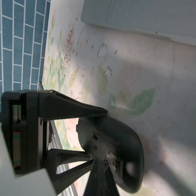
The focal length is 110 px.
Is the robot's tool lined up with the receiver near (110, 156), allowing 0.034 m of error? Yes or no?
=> yes
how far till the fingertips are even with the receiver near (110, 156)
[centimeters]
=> 1.5
